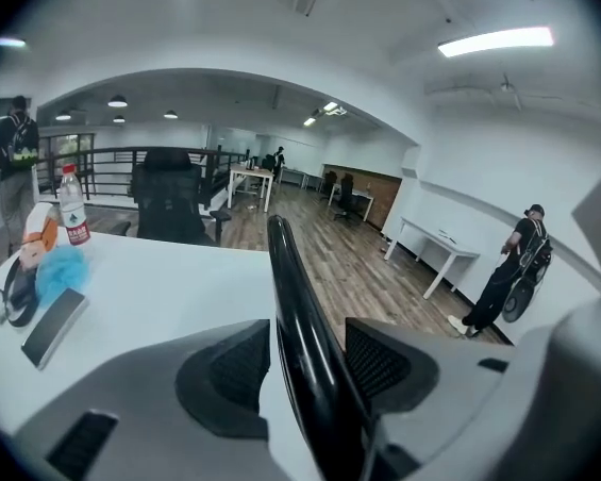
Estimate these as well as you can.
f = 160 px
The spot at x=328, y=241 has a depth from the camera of 265 cm.
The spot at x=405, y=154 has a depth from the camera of 278 cm.
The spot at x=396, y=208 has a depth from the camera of 325 cm.
